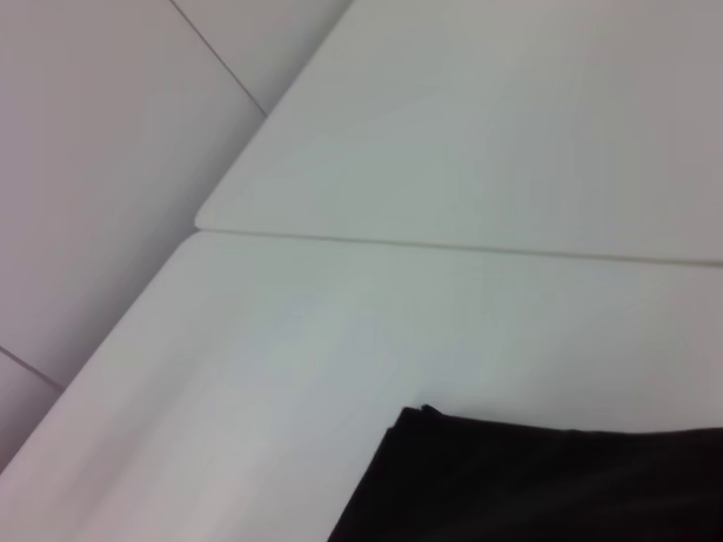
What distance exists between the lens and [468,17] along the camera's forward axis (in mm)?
720

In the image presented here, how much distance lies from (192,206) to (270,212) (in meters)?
0.17

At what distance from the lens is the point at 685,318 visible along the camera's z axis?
1.201 ft

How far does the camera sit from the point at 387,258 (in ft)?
1.78

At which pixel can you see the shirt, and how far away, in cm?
(543, 490), 34.4 cm

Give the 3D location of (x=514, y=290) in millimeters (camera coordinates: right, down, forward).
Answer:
(96, 13, 445)

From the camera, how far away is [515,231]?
480 millimetres

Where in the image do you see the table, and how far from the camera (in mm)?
[345,332], 513 mm

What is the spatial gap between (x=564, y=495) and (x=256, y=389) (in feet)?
0.85

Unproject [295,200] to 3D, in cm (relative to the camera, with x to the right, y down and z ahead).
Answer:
(-6.3, -6.7, 68.1)

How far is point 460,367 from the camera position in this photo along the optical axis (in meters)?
0.43

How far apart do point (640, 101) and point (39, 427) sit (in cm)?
59.6

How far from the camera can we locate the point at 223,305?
2.078ft

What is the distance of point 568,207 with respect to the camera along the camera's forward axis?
0.47 meters

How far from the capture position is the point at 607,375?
0.37 metres

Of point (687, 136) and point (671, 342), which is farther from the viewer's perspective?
point (687, 136)

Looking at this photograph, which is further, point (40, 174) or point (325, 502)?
point (40, 174)

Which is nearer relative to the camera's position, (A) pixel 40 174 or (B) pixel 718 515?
(B) pixel 718 515

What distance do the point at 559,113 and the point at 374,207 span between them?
16.3cm
